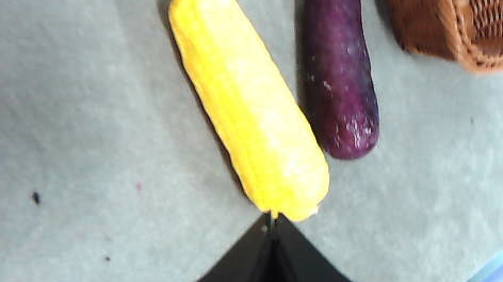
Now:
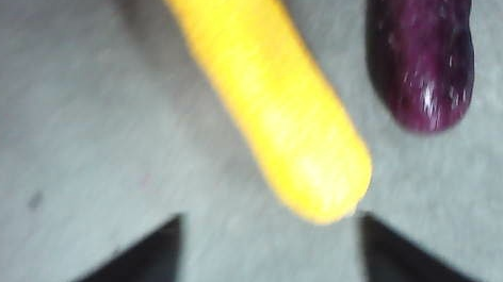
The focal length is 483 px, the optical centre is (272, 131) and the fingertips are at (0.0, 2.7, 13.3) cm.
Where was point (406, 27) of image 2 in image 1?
[337, 75]
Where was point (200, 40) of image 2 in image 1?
[210, 57]
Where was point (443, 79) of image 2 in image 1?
[364, 113]
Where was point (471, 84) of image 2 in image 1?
[377, 122]
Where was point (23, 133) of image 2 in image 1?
[32, 130]
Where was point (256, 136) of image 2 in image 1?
[249, 140]
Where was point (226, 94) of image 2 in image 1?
[222, 105]
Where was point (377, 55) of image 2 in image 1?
[310, 101]
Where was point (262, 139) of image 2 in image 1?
[257, 140]
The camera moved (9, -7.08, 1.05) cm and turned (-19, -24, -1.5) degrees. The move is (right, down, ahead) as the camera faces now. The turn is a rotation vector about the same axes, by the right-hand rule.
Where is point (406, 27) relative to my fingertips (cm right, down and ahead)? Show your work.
Match in image 1: (337, 75)
Lens distortion: small
Corrected for the turn = (337, 75) rotated by (19, 24, 1.5) degrees = (599, -125)
Parallax in x = 599 − 406 = 193 px
Pixels from centre = 599 − 272 = 327 px
Depth = (focal length × move right − pixels from centre × move ahead) ÷ parallax = (483 × 9 − 327 × 1.05) ÷ 193 = (4347 − 343.35) ÷ 193 = 4003.65 ÷ 193 = 20.7 cm
Right of the camera = (x − centre x) × depth ÷ focal length = (406 − 272) × 20.7 ÷ 483 = 5.7 cm
Down from the camera = (y − centre y) × depth ÷ focal length = (27 − 131) × 20.7 ÷ 483 = -4.5 cm
From the fingertips = (right, down, depth) − fingertips = (5.7, -4.5, 20.7) − (0.0, 2.7, 13.3) = (5.7, -7.2, 7.4) cm
Between the fingers? no
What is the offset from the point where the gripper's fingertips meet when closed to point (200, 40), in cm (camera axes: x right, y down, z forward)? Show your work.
Match in image 1: (210, 57)
Lens distortion: small
Corrected for the turn = (210, 57) rotated by (19, 24, 1.5) degrees = (429, -131)
Parallax in x = 429 − 200 = 229 px
Pixels from centre = 429 − 272 = 157 px
Depth = (focal length × move right − pixels from centre × move ahead) ÷ parallax = (483 × 9 − 157 × 1.05) ÷ 229 = (4347 − 164.85) ÷ 229 = 4182.15 ÷ 229 = 18.3 cm
Right of the camera = (x − centre x) × depth ÷ focal length = (200 − 272) × 18.3 ÷ 483 = -2.7 cm
Down from the camera = (y − centre y) × depth ÷ focal length = (40 − 131) × 18.3 ÷ 483 = -3.4 cm
From the fingertips = (right, down, depth) − fingertips = (-2.7, -3.4, 18.3) − (0.0, 2.7, 13.3) = (-2.7, -6.1, 5.0) cm
Between the fingers? no
